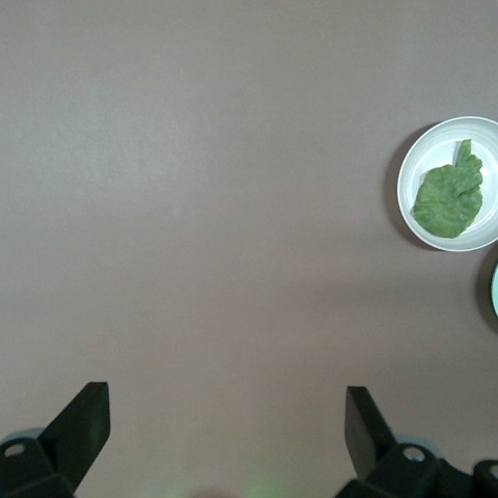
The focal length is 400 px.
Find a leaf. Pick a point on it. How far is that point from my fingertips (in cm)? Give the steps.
Where the fingertips would meet: pixel (228, 405), depth ≈ 16.4 cm
Leaf: pixel (449, 197), depth ≈ 60.0 cm
Forward = object depth − fingertip depth = 60.0 − 16.4 = 43.6 cm
Right of the fingertips ≈ 30.5 cm
Down from the fingertips ≈ -14.6 cm
Straight-line distance = √(forward² + right² + down²) = √(43.6² + 30.5² + (-14.6)²) = 55.2 cm
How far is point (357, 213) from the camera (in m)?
0.62
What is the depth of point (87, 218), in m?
0.62
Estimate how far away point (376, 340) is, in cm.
65.7
